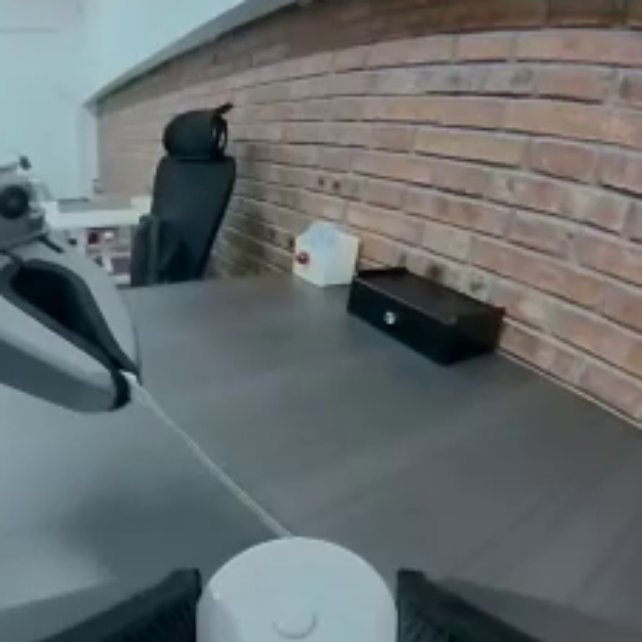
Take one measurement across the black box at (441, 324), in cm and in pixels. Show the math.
Actual size ~ 26.7 cm
Endpoints: (351, 287), (492, 346)
Apparent size = sqrt((492 - 351)**2 + (346 - 287)**2) = 153 px
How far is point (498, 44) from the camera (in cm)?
58.6
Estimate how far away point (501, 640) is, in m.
0.065
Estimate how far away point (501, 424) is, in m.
0.507
